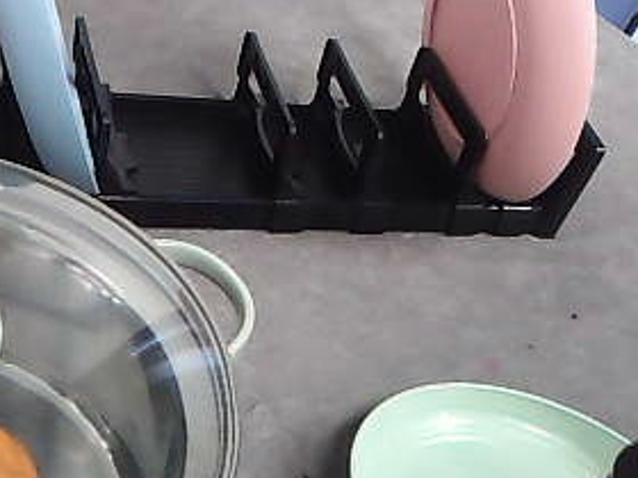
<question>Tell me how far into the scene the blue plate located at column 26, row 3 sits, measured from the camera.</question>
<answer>About 51.1 cm</answer>
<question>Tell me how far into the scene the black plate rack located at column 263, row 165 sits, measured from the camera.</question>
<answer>About 70.3 cm</answer>
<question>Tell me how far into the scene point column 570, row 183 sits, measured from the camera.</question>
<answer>About 71.9 cm</answer>
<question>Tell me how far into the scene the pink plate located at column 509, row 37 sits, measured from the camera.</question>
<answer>About 64.3 cm</answer>
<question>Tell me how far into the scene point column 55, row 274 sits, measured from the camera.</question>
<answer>About 42.7 cm</answer>
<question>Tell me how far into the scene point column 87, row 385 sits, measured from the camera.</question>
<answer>About 44.8 cm</answer>
